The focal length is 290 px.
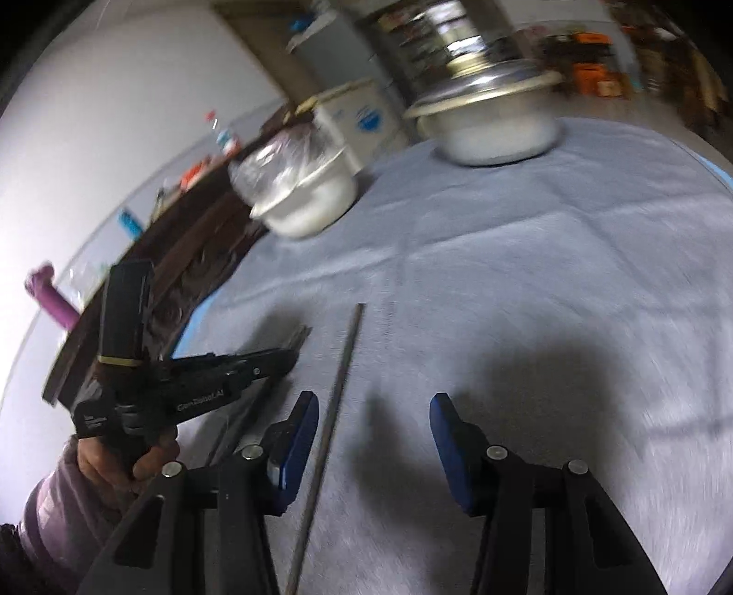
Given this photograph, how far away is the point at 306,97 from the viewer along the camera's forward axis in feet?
7.213

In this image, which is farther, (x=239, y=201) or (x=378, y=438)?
(x=239, y=201)

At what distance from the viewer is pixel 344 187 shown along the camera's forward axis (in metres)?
0.398

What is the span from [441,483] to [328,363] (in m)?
0.132

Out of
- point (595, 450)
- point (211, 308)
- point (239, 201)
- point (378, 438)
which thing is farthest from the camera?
point (239, 201)

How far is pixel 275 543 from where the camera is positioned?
12.7 cm

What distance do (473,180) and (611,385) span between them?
283mm

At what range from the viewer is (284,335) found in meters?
0.284

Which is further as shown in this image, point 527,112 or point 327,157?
point 327,157

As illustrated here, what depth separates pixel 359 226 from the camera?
14.65 inches

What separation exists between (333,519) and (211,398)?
105 millimetres

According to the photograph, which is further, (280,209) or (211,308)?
(211,308)

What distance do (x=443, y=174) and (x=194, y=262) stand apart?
0.472 meters

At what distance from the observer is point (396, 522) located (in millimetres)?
112

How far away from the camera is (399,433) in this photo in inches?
5.91

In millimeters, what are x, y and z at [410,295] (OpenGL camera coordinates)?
(35, 1, -226)

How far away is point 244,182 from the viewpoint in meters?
0.384

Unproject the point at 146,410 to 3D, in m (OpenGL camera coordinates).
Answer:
(-0.125, -0.060, -0.114)

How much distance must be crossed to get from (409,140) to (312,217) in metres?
2.408

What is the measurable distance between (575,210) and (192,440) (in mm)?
452

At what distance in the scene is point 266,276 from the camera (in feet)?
1.407

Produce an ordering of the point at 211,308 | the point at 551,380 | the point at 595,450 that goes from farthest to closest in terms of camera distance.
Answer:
the point at 211,308 → the point at 551,380 → the point at 595,450

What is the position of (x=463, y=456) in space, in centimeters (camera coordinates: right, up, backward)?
(3.0, -4.8, -7.3)
